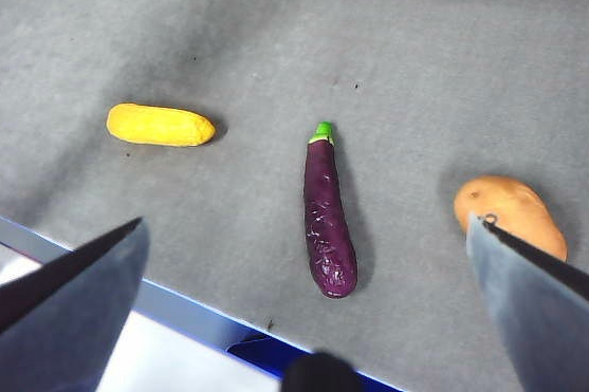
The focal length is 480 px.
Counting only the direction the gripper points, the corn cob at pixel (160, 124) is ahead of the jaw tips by 0.361 meters.
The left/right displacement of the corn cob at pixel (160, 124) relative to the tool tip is 0.162 meters left.
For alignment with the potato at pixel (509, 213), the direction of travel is right.
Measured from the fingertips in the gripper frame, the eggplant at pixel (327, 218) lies 0.012 meters right, 0.142 meters down and 0.242 meters forward.
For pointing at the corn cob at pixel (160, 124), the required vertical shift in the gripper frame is down.
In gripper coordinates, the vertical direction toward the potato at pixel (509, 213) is down.
